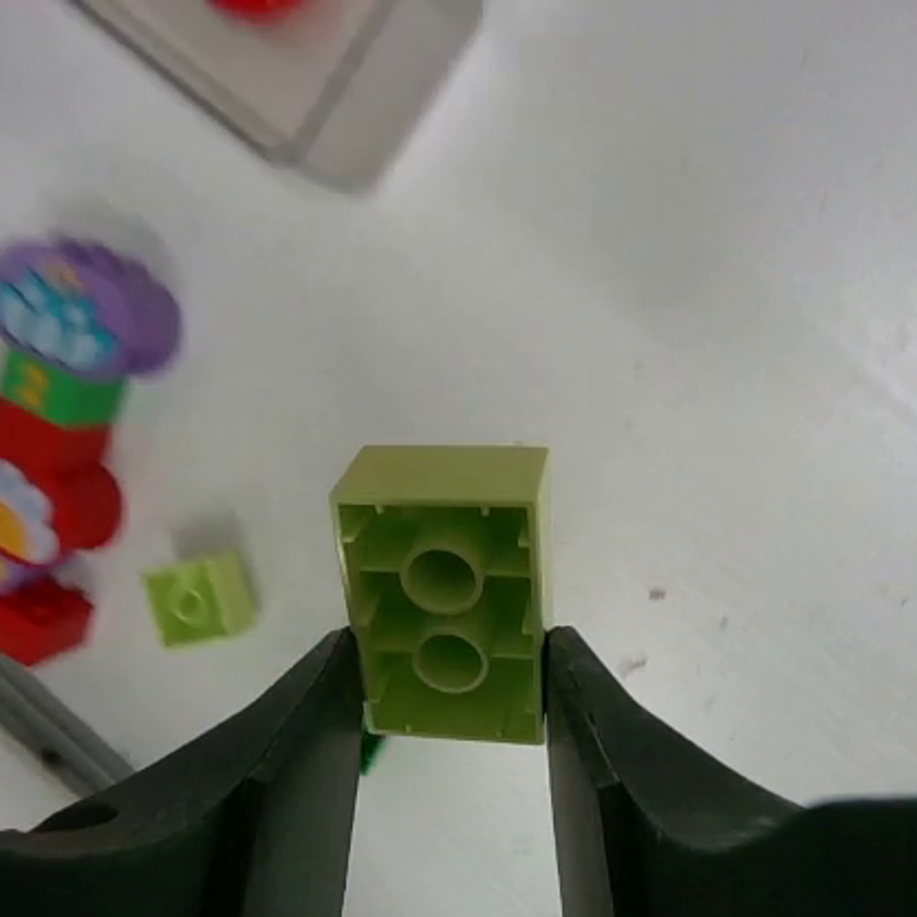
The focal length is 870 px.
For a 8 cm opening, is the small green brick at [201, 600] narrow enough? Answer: yes
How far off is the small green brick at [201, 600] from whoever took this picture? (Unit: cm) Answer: Its depth is about 32.0 cm.
